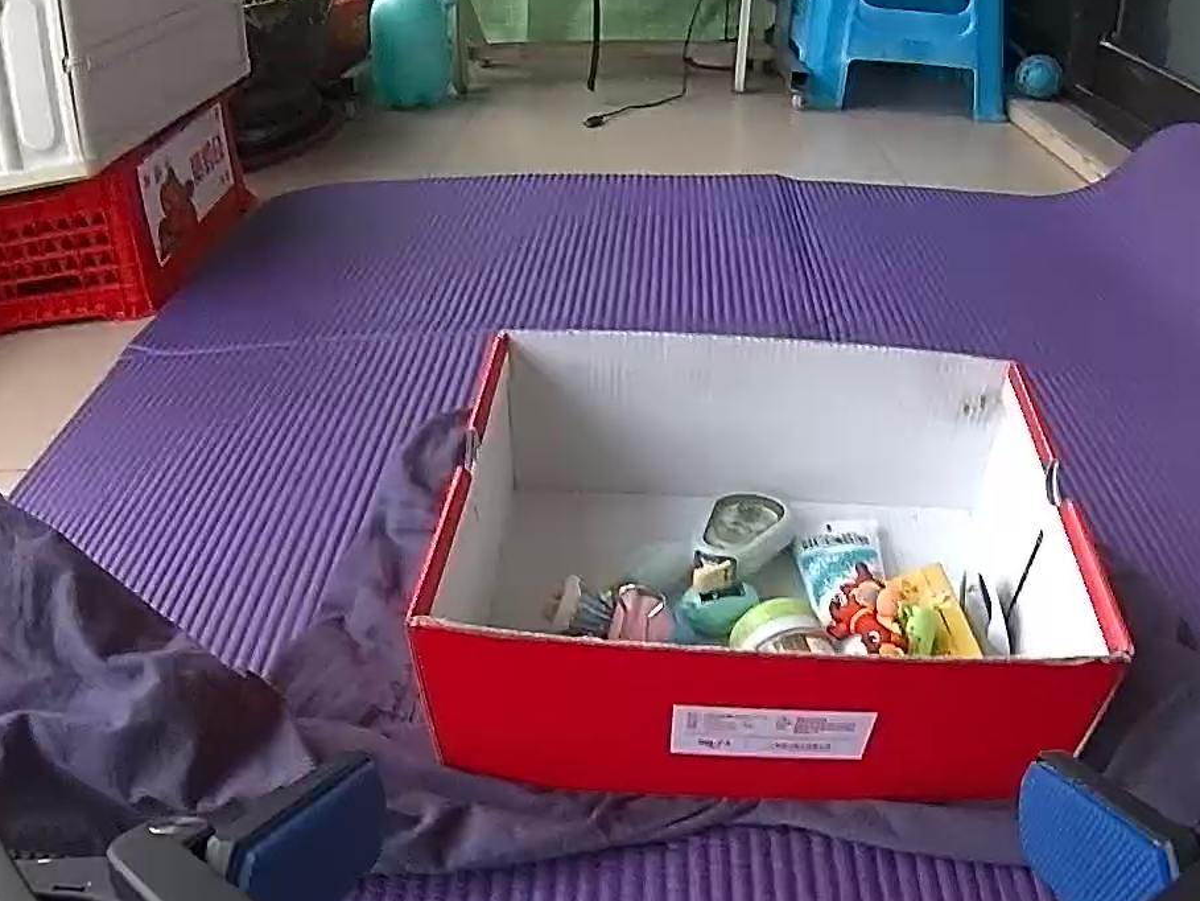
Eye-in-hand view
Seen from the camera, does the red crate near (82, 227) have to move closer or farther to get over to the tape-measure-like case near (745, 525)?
Closer
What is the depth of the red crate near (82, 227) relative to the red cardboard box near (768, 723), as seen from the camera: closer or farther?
Farther
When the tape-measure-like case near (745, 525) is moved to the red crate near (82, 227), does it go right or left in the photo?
Left
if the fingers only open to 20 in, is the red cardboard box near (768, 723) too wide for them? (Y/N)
N
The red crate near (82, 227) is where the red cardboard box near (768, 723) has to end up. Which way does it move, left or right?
Left
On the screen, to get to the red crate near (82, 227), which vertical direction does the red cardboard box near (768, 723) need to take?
Up
